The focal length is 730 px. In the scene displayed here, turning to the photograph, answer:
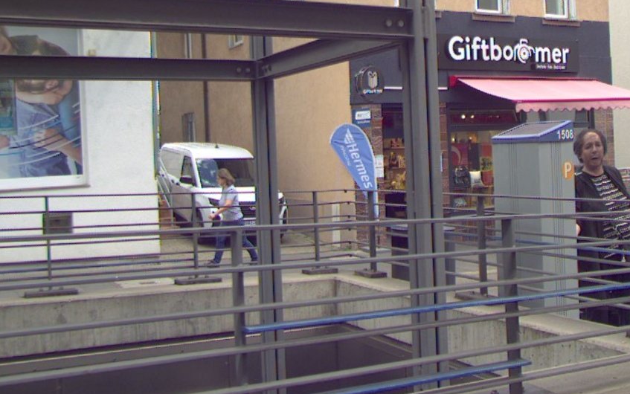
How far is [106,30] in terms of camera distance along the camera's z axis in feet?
37.7

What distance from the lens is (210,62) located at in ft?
14.5

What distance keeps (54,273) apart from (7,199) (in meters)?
1.61

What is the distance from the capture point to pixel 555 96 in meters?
13.8

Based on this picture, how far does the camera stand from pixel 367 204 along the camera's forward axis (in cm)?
553

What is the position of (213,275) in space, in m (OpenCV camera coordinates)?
(-1.38, 1.01, 10.08)

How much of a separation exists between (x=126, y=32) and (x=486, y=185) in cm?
871

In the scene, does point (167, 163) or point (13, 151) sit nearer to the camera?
point (13, 151)

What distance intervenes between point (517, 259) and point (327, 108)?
33.3 ft

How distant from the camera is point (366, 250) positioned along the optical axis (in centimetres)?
551

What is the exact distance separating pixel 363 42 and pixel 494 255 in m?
1.62

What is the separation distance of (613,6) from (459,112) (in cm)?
892

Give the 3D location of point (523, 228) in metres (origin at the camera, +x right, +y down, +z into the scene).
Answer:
(1.24, 0.18, 4.32)

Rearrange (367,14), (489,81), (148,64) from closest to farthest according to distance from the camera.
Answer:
1. (367,14)
2. (148,64)
3. (489,81)

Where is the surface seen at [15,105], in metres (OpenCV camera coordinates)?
(-4.48, -1.33, 11.06)

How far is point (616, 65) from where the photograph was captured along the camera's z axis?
22.0 metres

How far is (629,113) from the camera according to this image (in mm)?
21704

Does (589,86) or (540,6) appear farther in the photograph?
(540,6)

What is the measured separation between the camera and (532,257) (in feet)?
14.1

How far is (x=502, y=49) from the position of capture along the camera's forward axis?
15305 millimetres

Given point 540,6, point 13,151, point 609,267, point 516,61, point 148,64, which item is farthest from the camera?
point 540,6

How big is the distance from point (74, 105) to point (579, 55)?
1126 cm

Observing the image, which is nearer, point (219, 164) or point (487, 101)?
point (219, 164)
